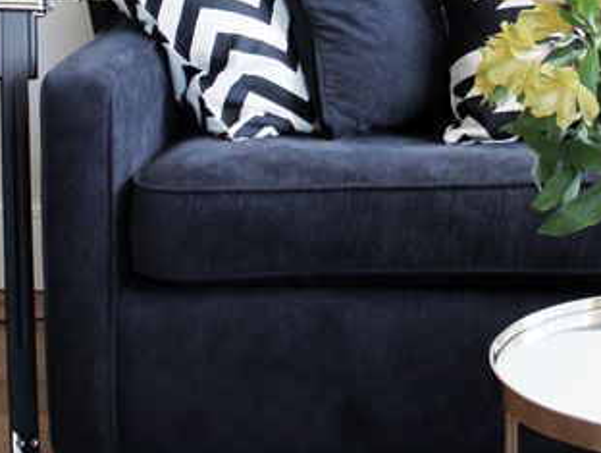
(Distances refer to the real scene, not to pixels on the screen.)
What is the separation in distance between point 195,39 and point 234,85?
9 cm

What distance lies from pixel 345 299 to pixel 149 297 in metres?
0.26

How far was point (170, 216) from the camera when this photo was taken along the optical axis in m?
1.95

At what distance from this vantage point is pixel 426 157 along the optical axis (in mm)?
1982

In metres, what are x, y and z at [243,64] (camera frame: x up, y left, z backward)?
(0.24, 0.08, -2.23)

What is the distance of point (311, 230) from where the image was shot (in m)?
1.94

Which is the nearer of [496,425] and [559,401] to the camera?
[559,401]

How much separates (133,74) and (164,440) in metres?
0.48

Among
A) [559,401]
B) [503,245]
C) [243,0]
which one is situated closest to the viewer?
[559,401]

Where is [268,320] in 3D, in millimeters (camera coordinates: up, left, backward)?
(-121, 41, -1967)

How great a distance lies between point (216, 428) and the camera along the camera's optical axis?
200cm

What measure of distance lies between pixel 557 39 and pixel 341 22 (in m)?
1.00

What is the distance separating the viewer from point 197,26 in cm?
222

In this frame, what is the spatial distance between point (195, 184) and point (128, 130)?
12 cm

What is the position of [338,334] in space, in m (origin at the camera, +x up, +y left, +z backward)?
(-0.14, -0.05, -1.96)

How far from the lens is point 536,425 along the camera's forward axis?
4.15 feet

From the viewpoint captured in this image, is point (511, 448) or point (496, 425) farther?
point (496, 425)

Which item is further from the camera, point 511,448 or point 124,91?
point 124,91

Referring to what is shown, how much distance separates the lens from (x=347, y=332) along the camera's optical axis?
196cm

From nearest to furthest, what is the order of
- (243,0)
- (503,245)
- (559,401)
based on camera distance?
(559,401), (503,245), (243,0)

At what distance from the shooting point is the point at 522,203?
1.90 metres

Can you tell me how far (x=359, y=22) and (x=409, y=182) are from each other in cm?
41

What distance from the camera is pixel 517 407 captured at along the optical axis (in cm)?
129
